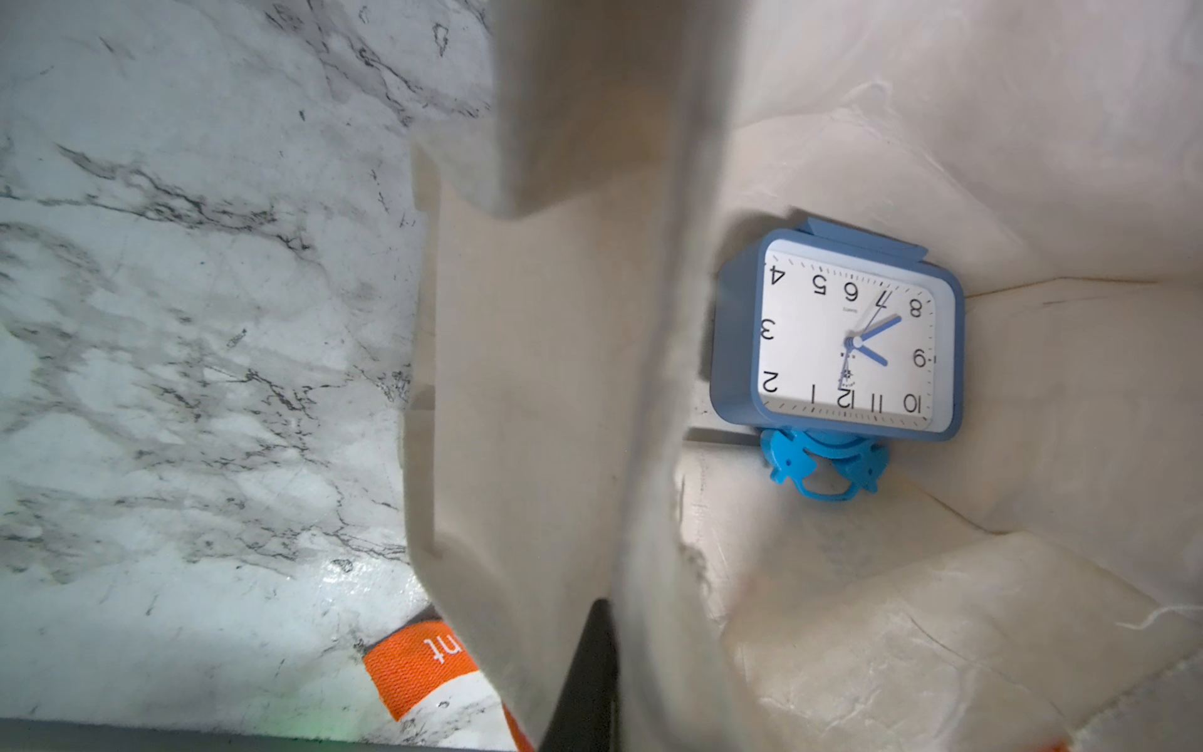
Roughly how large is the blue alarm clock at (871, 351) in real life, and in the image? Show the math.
Real size ≈ 14.0 cm
Opposite edges: (713, 348), (962, 353)
Size in the image = √((962 - 713)² + (353 - 348)²) = 249 px
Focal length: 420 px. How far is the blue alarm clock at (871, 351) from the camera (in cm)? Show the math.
Depth = focal length · real size / size in the image = 420 · 14.0 / 249 = 23.6 cm
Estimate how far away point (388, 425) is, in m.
0.227
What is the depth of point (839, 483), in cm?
26.1
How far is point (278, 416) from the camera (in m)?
0.211
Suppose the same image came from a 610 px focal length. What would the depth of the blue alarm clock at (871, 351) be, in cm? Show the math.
Depth = focal length · real size / size in the image = 610 · 14.0 / 249 = 34.3 cm
